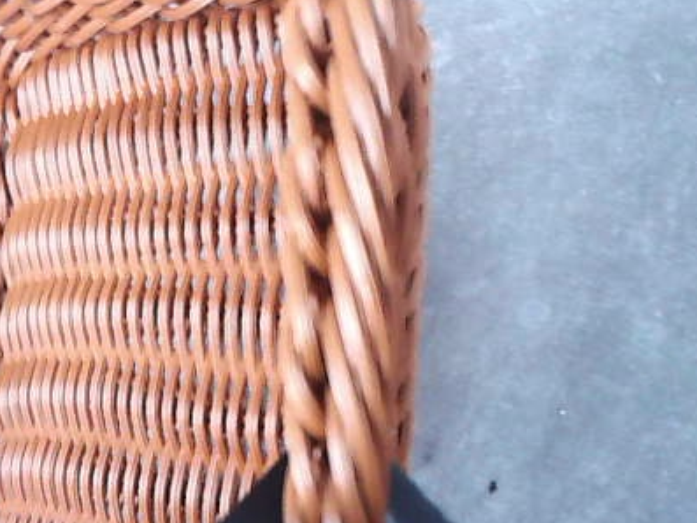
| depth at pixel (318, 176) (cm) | 10.0 |
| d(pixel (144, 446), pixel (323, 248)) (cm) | 11.5 |
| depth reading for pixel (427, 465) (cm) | 26.1 |
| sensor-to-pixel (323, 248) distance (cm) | 9.9 |
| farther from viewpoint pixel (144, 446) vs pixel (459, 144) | pixel (459, 144) |
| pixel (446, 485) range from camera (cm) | 25.5 |
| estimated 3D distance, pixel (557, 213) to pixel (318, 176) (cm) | 19.4 |
